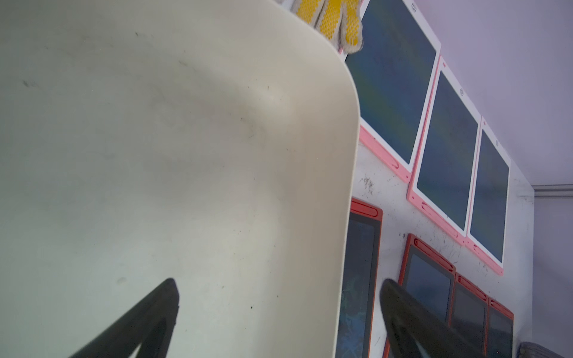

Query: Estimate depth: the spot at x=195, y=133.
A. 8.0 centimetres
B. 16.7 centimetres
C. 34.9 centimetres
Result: B
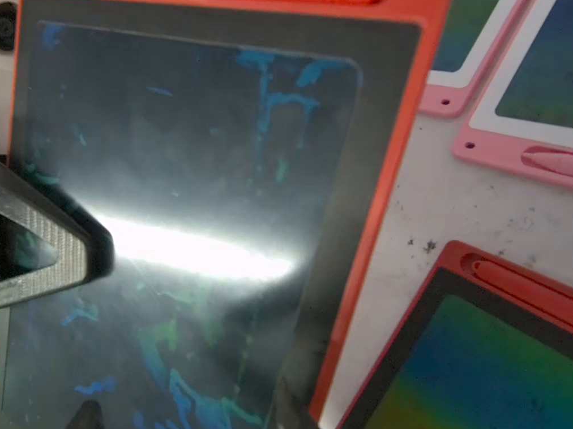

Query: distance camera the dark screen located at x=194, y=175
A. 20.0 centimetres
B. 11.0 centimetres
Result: B
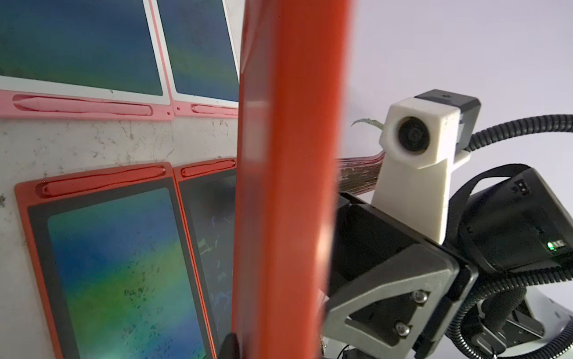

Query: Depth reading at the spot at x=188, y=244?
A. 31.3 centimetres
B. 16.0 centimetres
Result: A
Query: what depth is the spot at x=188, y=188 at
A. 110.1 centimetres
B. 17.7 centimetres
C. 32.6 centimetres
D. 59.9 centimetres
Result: C
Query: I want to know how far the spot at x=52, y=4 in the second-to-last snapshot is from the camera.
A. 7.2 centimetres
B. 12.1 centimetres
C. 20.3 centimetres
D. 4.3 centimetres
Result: B
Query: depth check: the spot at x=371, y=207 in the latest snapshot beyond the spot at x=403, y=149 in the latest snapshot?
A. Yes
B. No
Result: A
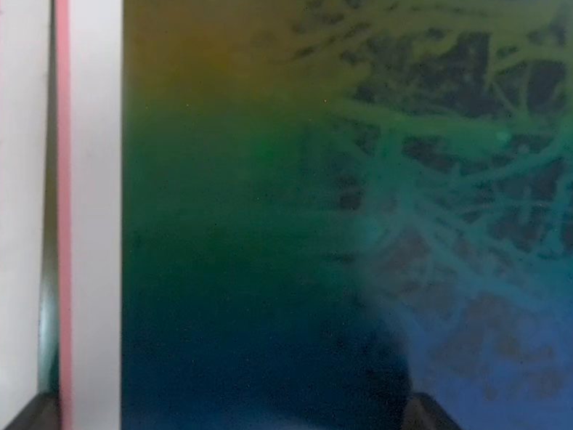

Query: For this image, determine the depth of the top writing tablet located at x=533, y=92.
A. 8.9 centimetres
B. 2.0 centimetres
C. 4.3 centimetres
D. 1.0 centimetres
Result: A
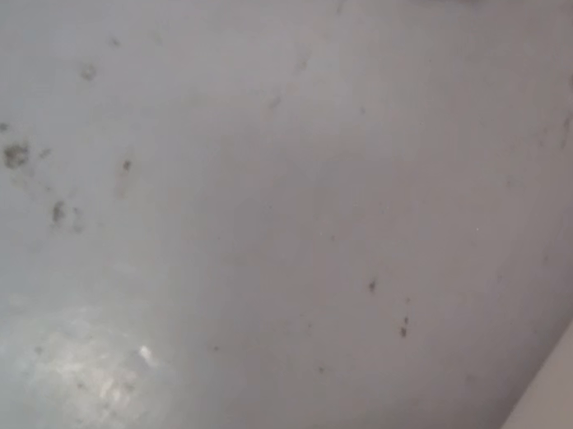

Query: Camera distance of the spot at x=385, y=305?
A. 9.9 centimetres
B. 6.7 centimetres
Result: A
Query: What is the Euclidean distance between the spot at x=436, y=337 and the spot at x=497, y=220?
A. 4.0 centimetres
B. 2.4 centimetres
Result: B
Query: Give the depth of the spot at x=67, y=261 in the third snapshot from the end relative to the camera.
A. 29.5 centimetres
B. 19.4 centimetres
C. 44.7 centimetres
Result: B
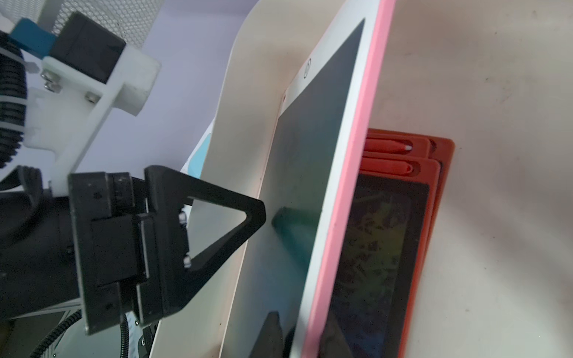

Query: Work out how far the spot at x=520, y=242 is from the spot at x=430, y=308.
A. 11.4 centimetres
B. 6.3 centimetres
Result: B
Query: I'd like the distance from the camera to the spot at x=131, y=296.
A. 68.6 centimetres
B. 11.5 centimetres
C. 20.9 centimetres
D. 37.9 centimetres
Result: B
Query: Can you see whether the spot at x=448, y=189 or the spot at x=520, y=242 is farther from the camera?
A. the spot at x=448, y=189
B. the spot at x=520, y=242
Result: A
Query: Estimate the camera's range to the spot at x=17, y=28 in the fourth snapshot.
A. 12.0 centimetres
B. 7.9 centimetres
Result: B
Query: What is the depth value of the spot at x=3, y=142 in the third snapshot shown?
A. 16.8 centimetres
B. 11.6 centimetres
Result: A
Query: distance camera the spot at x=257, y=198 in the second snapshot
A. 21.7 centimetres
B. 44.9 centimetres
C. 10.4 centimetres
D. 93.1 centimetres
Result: C
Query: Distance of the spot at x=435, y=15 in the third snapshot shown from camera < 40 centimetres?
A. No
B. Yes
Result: A
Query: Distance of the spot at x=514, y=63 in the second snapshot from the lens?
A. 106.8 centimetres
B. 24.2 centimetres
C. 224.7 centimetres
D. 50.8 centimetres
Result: B
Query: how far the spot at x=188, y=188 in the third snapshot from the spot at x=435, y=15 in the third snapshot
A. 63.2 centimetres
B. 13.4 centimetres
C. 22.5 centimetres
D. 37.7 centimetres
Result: A
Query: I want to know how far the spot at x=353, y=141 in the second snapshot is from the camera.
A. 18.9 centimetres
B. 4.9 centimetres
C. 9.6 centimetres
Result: C
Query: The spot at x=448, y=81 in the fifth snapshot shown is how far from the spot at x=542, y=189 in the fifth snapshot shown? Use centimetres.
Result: 2.5 centimetres.
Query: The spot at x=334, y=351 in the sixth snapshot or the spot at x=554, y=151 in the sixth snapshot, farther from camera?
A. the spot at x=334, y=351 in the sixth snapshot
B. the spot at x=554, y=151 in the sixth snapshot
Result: B
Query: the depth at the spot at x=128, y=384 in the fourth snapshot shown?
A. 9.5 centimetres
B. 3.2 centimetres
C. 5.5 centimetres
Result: A
